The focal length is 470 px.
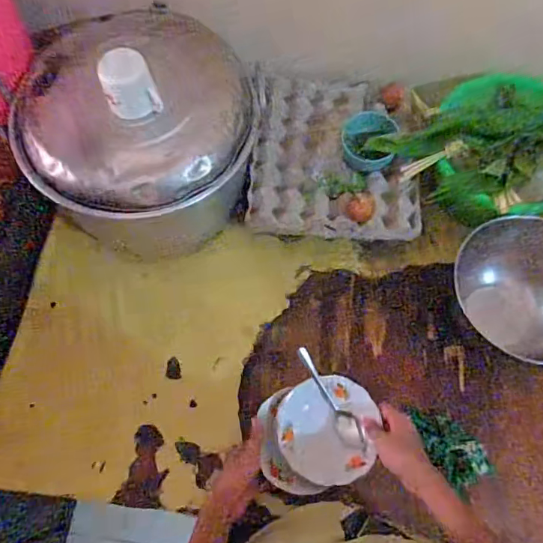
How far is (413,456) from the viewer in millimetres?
629

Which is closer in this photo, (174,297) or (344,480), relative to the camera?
(344,480)

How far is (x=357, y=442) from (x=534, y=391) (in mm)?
335

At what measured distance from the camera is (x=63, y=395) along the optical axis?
83.8cm

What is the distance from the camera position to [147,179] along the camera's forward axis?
70.0 cm

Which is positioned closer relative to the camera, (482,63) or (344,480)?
(344,480)

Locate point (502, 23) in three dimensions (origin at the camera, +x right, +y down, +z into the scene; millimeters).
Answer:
(663, -712, 1391)

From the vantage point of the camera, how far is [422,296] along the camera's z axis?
0.863m

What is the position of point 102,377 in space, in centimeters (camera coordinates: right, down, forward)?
(-31.3, 19.7, 86.0)

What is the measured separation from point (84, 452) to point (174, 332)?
0.927ft

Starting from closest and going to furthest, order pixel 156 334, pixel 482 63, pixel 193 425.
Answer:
pixel 193 425 < pixel 156 334 < pixel 482 63

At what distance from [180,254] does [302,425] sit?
388 millimetres

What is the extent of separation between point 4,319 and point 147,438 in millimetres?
340

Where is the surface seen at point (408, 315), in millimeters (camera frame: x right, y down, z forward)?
(249, 81, 852)

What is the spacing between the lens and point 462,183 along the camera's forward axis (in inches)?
32.08

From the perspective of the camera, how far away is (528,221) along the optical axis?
80.1cm

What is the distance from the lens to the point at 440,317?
84.4 cm

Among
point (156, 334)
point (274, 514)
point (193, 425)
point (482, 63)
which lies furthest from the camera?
point (482, 63)

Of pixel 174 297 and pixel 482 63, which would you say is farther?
pixel 482 63

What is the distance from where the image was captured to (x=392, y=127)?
0.833 m

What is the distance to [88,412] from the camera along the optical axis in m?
0.854

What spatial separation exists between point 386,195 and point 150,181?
394 millimetres

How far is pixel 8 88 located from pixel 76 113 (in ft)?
0.443
